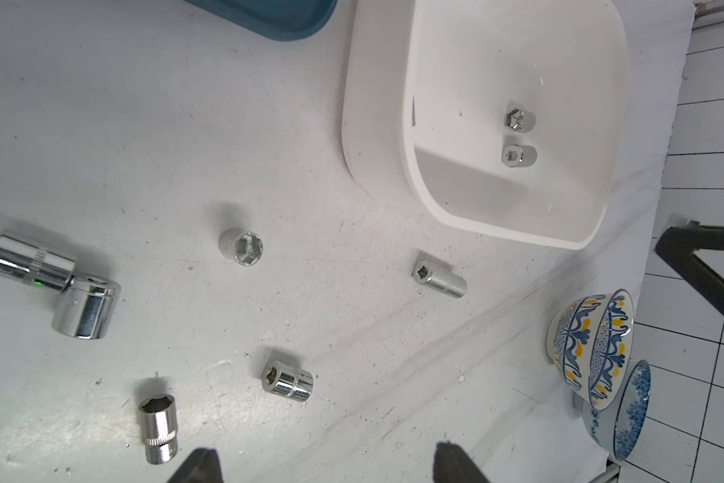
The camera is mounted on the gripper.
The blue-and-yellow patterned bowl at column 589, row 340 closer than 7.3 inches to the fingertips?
Nope.
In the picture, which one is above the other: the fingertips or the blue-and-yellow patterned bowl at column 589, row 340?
The blue-and-yellow patterned bowl at column 589, row 340.
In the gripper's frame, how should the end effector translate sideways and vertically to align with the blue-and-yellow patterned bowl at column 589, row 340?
Right: 10.5 inches / down: 6.0 inches.
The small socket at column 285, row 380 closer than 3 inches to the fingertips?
Nope.
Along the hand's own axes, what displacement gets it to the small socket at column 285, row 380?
Left: 0.6 inches / down: 2.7 inches / forward: 3.6 inches.
